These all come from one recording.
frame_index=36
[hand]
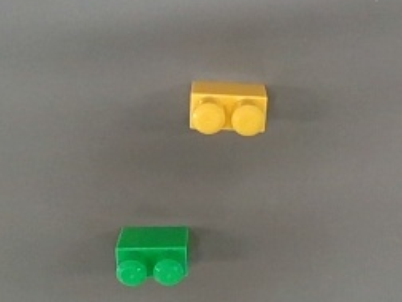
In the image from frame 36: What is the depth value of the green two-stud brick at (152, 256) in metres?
0.546 meters
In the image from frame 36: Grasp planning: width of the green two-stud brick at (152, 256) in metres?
0.065 meters
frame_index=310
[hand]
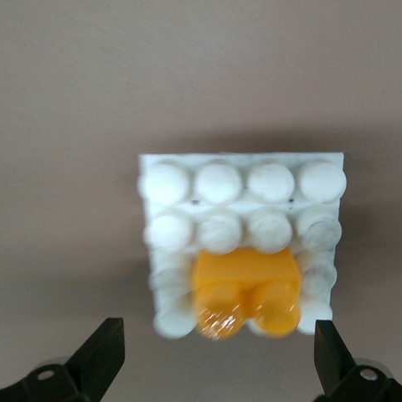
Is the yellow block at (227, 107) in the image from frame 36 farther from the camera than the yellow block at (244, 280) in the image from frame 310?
yes
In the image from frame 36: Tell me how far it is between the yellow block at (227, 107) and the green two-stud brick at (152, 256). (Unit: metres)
0.153 meters
